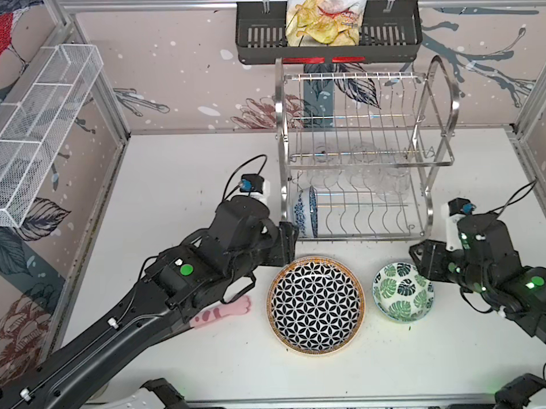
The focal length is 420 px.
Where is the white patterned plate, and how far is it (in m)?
(316, 305), 0.877 m
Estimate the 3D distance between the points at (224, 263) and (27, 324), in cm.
58.6
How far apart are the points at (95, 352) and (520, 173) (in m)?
1.093
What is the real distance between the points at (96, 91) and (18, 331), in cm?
61.6
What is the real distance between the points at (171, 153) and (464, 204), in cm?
83.3
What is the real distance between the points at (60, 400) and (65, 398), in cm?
0.5
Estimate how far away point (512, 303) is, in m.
0.558
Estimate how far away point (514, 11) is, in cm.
100.0
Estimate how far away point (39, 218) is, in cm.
90.4
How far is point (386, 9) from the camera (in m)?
0.948
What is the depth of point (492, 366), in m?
0.823
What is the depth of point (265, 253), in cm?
64.8
